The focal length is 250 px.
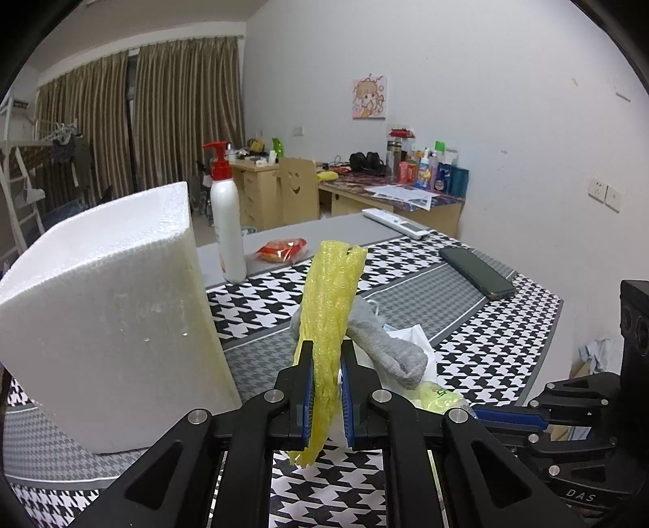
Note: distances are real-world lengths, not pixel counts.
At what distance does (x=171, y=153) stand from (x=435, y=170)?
10.952 feet

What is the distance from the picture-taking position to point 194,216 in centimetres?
293.8

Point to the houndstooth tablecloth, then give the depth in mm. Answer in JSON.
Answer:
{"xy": [487, 353], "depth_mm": 242}

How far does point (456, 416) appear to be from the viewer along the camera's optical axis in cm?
6.4

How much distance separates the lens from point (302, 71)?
1643mm

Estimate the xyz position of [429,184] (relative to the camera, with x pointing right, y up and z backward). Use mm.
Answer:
(504, 482, -1084)

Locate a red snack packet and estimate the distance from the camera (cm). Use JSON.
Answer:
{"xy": [282, 249], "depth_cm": 39.8}

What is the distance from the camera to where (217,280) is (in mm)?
355

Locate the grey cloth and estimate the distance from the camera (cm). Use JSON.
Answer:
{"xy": [381, 341], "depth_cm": 14.9}

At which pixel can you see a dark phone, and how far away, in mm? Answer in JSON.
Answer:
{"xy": [477, 272], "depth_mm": 378}

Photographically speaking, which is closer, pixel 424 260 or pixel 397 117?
pixel 424 260

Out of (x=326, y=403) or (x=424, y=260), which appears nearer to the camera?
(x=326, y=403)

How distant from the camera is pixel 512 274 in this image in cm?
41.0

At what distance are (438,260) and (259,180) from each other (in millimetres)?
1570

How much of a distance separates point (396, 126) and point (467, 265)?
121.1cm

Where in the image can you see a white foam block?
(110, 309)

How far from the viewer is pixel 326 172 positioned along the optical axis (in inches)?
42.26

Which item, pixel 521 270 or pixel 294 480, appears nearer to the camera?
pixel 294 480

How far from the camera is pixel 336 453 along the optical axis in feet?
0.52

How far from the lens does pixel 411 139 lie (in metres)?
1.15

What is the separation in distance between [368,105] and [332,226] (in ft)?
4.22

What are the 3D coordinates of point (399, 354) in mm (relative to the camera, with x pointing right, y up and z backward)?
(45, -43, -144)

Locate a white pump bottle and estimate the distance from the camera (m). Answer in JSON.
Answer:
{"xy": [227, 219], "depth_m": 0.299}
